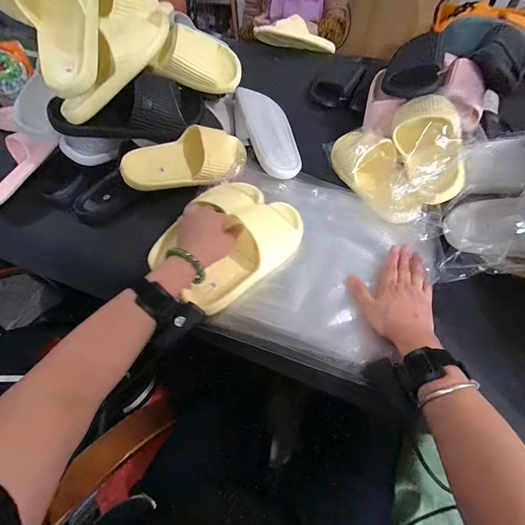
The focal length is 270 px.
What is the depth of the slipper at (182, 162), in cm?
53.8
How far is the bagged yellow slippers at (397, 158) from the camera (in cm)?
50.9
